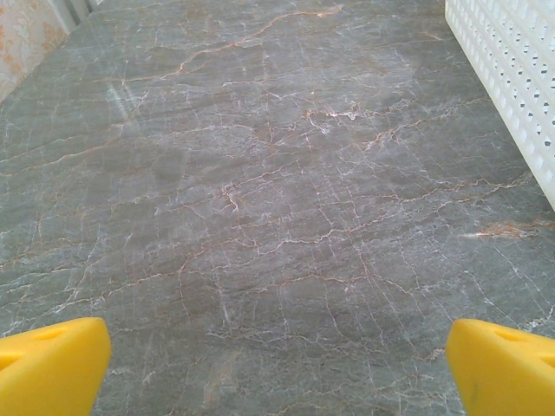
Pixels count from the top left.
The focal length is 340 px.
From the camera's point of view, is the surface at <121, 138> or the surface at <410, 159> farther away? Tell me briefly. the surface at <121, 138>
If I'm looking through this camera, how far away is the surface at <258, 355>? Use inches. Tell me briefly. Somewhere near 6.0 in.
Give me the depth of the surface at <354, 371>. Use inches. Tell me briefly. Somewhere near 5.7 in.
Find which of the surface at <314, 341> and the surface at <547, 173> lies farther from the camera. Tell me briefly. Looks like the surface at <547, 173>.
What distance separates the surface at <258, 355> from the surface at <410, 159>? Use inches. Tell me briefly. roughly 5.9 in
